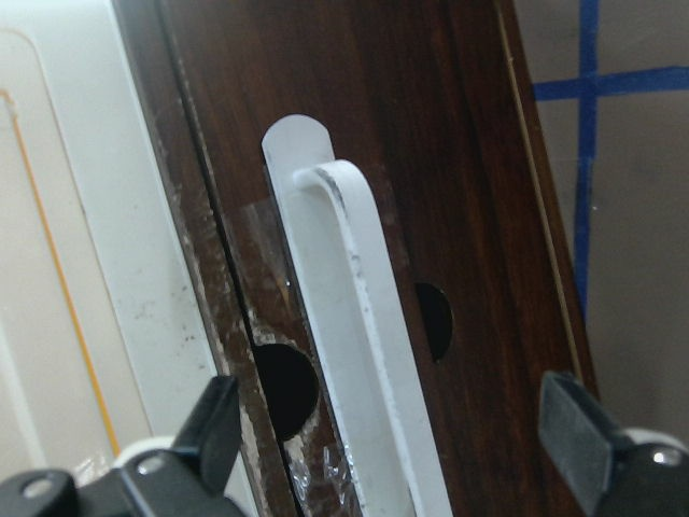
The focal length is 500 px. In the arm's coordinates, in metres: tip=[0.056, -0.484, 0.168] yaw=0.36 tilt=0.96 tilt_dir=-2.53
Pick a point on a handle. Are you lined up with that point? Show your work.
Handle: pixel (336, 241)
Spot straight below the gripper: (661, 250)
Offset right in the picture ~ -0.049 m
Offset up in the picture ~ 0.028 m
Picture right, in the arm's axes = (cos(yaw), sin(yaw)) = (cos(0.36), sin(0.36)) = (0.936, 0.352)
Picture up, in the arm's axes = (-sin(yaw), cos(yaw)) = (-0.352, 0.936)
Move = offset right * picture right + offset up * picture up = -0.049 * (0.936, 0.352) + 0.028 * (-0.352, 0.936) = (-0.056, 0.009) m
Goal = tip + move = (0.056, -0.484) + (-0.056, 0.009) = (0.000, -0.475) m
Length of the move = sqrt((-0.056)**2 + 0.009**2) = 0.057 m
Lined up (within 0.02 m)? 0.057 >= 0.02, so no
